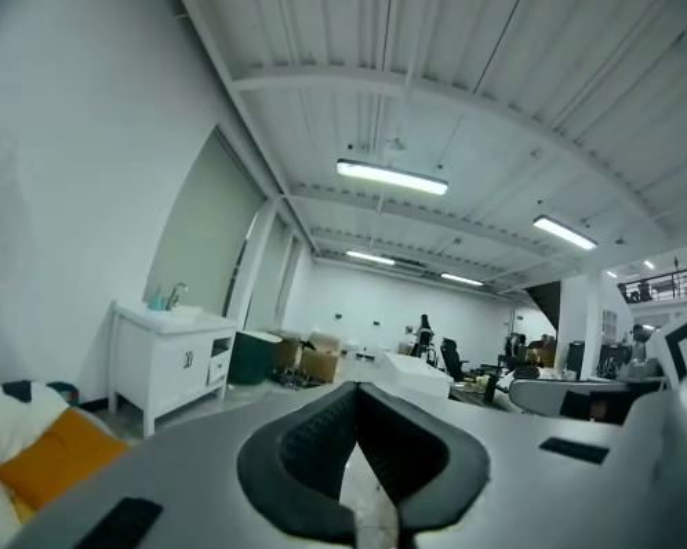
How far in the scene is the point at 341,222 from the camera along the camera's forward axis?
4.077 metres

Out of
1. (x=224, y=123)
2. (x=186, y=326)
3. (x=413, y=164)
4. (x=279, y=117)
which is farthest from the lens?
(x=413, y=164)

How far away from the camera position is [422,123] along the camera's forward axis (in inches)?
62.20

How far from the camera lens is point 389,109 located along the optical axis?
153.5 centimetres

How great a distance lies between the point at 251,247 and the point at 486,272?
4792 mm

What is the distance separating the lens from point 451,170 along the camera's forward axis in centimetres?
203.1

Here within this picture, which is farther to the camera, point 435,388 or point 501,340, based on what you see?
point 501,340

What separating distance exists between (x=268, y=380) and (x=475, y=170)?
140.77 inches

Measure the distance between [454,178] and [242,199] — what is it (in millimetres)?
2614

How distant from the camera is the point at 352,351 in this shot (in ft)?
14.387

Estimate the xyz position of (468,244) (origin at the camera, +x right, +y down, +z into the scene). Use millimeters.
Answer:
(2381, -581, 3568)

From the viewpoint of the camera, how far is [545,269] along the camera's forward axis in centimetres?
336.4

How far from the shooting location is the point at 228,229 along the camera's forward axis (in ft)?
7.608

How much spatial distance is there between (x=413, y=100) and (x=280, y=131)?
152.7 cm

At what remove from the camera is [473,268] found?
4.221 m

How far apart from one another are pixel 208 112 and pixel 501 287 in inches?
238.47

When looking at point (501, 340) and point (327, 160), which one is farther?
point (501, 340)

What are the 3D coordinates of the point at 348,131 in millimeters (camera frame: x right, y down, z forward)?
(34, -1481, 1914)

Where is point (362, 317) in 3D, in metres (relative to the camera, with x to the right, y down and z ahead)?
(0.405, 0.957, 4.479)

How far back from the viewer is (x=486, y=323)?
14.078ft

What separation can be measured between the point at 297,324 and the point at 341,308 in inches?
41.57

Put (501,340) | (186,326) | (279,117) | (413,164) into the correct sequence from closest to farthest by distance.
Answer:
(186,326), (279,117), (413,164), (501,340)

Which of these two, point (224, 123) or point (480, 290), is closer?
point (224, 123)
